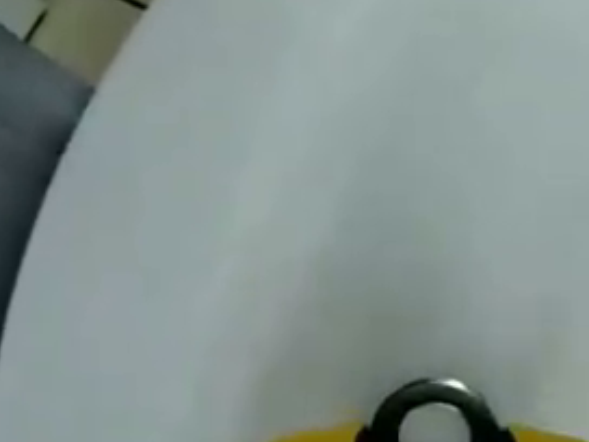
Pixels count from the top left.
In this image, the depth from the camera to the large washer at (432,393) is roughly 11.7 centimeters.
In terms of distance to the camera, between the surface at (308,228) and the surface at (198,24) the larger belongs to the surface at (198,24).
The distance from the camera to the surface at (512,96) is 13.3 centimeters.
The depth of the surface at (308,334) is 13.2 centimeters.
